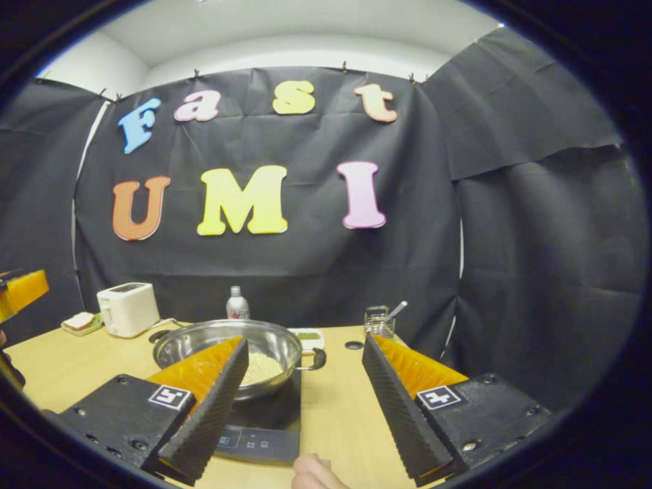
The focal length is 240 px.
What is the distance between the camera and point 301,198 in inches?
33.71

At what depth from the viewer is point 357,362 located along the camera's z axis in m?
0.474

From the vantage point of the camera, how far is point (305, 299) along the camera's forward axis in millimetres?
835

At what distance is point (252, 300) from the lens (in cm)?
81.7

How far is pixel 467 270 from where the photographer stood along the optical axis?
80.8cm

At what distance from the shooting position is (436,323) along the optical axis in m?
0.860

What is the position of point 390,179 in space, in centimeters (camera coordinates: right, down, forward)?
(25.6, -28.8, 85.5)

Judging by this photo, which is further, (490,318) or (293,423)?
(490,318)

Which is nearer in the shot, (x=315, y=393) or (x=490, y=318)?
(x=315, y=393)

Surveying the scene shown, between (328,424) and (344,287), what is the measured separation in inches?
23.95

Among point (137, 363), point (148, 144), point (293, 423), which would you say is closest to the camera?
point (293, 423)

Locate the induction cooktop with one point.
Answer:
[261, 425]

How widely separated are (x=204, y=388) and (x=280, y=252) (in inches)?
30.40

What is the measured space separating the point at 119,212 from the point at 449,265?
1.456 m

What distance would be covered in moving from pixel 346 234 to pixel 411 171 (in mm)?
420

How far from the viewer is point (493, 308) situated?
65.0 cm

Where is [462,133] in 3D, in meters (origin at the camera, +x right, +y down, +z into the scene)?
(0.598, -0.534, 0.748)

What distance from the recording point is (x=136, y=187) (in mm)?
733
